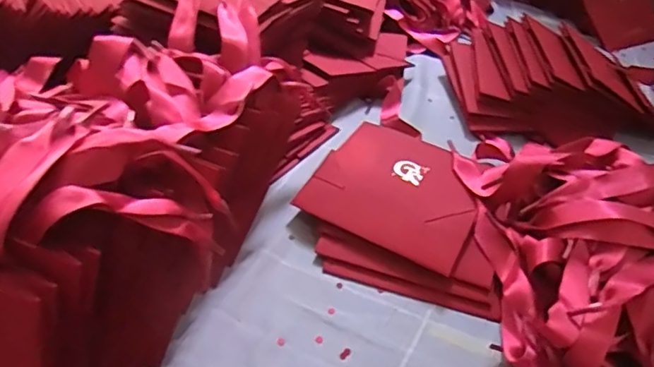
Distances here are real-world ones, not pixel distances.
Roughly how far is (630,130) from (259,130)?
0.46 m

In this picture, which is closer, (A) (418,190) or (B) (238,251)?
(B) (238,251)

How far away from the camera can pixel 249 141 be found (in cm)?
38.5

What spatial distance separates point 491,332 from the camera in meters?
0.40

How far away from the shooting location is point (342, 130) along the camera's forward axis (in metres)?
0.59

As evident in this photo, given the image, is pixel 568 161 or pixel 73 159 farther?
pixel 568 161

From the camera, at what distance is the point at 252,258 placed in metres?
0.43

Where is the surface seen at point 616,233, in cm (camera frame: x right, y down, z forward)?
(21.1, 3.6, 39.8)

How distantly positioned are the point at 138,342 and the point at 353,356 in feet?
0.46

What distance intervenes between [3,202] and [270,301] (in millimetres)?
200

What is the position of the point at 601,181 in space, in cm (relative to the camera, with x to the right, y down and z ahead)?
(21.2, -0.2, 42.3)

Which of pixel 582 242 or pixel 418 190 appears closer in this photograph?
pixel 582 242

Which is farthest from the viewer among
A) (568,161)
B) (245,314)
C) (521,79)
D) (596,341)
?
(521,79)

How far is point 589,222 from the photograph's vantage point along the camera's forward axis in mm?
407

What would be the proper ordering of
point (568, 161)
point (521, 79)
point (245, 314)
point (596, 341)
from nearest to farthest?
1. point (596, 341)
2. point (245, 314)
3. point (568, 161)
4. point (521, 79)

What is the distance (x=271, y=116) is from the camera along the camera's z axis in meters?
0.40

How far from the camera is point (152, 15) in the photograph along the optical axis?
1.718ft

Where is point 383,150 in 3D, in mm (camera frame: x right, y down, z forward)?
(53, -31, 514)

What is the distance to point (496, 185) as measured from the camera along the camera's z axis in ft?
1.48

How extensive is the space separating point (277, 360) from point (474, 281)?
160 mm

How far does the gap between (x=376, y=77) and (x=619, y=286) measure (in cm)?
34.7

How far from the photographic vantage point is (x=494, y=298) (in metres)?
0.41

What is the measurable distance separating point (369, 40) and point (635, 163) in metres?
0.36
